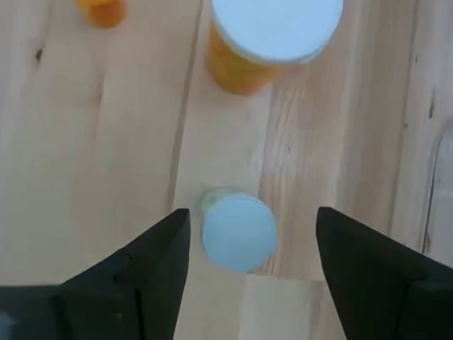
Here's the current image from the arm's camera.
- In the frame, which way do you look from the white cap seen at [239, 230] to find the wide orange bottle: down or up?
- Up.
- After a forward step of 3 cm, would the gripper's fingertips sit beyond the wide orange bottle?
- Yes.
